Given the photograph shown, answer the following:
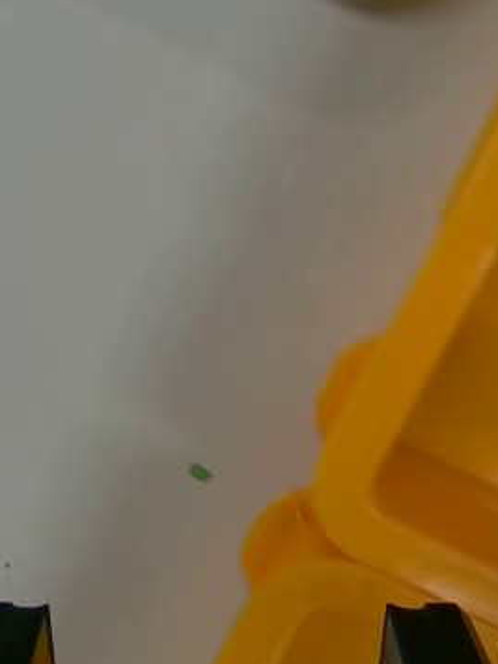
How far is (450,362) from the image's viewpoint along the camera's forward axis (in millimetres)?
263

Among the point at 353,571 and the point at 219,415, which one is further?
the point at 219,415

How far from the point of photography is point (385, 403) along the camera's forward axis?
7.74 inches

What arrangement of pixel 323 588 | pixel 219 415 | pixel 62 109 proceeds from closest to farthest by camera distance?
pixel 323 588 < pixel 62 109 < pixel 219 415

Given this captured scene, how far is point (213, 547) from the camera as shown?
0.278 meters

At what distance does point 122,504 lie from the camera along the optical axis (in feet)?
0.896

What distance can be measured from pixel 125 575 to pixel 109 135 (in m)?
0.160

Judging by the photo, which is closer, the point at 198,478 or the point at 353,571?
the point at 353,571

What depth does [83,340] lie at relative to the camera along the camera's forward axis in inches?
10.21

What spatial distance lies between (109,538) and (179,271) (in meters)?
0.102

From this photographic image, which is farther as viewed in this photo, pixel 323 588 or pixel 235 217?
pixel 235 217

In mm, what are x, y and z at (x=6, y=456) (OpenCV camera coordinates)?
(-88, 45, 268)

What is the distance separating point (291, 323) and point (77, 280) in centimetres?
7.7

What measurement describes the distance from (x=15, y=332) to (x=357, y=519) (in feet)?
0.440

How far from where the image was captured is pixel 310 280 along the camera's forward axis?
25.7 centimetres

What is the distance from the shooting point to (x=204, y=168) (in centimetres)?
24.9

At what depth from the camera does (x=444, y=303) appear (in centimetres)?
19.1

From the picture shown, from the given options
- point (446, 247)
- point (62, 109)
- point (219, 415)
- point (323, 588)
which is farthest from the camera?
point (219, 415)

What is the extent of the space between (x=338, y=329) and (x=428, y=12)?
0.365ft

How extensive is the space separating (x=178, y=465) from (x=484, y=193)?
0.479 ft

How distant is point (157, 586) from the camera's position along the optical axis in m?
0.281

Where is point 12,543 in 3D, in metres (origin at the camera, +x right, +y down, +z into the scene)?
(-0.087, 0.078, 0.275)

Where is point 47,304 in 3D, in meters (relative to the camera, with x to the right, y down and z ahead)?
(-0.071, -0.010, 0.257)
